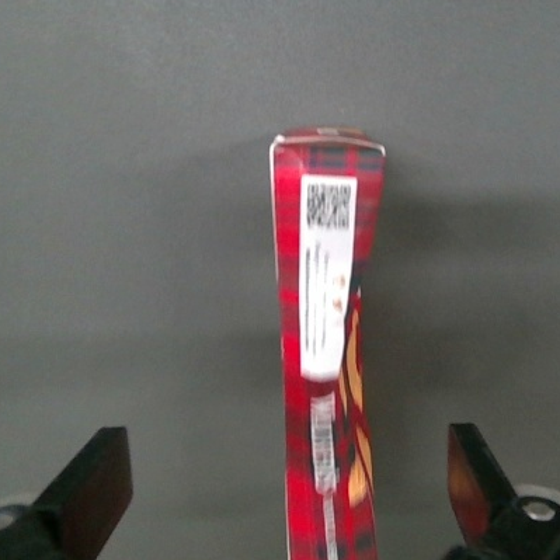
Where does the red cookie box at (324, 331) sit relative to the end effector, in its frame, along all three axes?
right by 1.2 centimetres, up by 1.8 centimetres, forward by 3.8 centimetres

